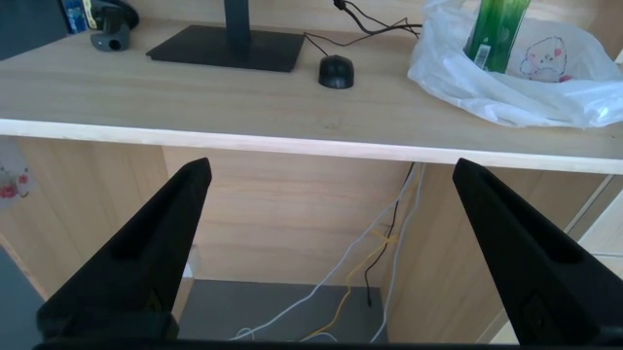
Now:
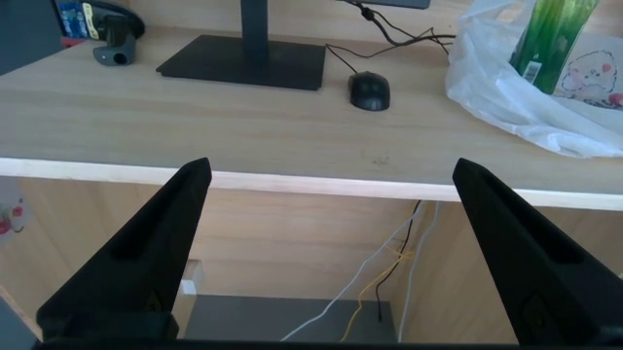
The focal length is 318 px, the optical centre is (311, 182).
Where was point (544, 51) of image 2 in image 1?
[492, 35]
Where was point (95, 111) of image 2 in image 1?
[90, 87]
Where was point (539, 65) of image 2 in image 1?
[489, 48]
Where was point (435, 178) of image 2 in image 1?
[379, 140]
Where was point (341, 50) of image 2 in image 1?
[319, 38]
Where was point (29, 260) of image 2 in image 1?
[33, 223]
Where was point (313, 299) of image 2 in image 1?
[303, 285]
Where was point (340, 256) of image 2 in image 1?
[329, 241]
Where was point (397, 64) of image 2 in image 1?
[370, 51]
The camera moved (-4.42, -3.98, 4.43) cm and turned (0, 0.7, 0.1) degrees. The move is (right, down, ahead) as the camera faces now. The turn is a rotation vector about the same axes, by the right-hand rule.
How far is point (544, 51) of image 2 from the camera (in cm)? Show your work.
In image 1: (492, 35)
Lens distortion: small
With the camera's turn undone = (492, 35) rotated by (0, -0.7, -0.1) degrees = (487, 36)
Parallax in x = 487 - 544 = -57 px
Pixels from centre = 487 - 311 = 176 px
Depth = (focal length * move right - pixels from centre * move ahead) / parallax = (318 * (-4.42) - 176 * 4.43) / (-57) = (-1405.56 - 779.68) / (-57) = -2185.24 / (-57) = 38.3 cm
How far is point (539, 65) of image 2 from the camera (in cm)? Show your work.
In image 1: (489, 48)
Lens distortion: small
With the camera's turn undone = (489, 48) rotated by (0, -0.7, -0.1) degrees = (484, 49)
Parallax in x = 484 - 539 = -55 px
Pixels from centre = 484 - 311 = 173 px
Depth = (focal length * move right - pixels from centre * move ahead) / parallax = (318 * (-4.42) - 173 * 4.43) / (-55) = (-1405.56 - 766.39) / (-55) = -2171.95 / (-55) = 39.5 cm
